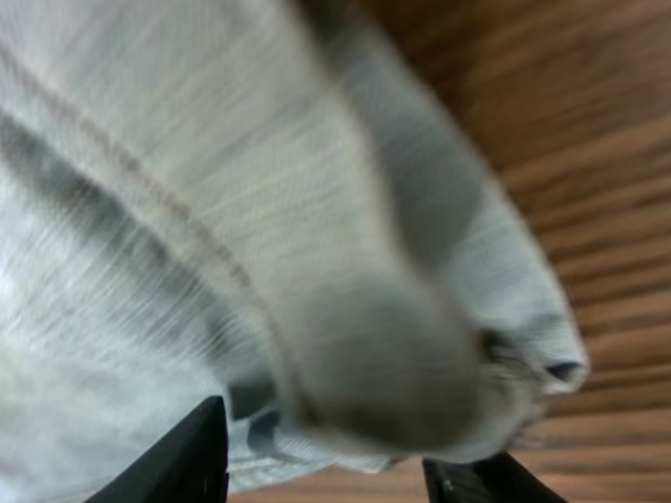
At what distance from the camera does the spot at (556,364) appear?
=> about 74 millimetres
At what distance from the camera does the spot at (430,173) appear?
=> about 63 millimetres
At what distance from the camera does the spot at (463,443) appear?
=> about 73 millimetres
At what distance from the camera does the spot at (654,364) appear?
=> about 72 millimetres
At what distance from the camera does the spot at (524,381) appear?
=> about 75 millimetres
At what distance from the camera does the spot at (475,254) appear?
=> about 67 millimetres
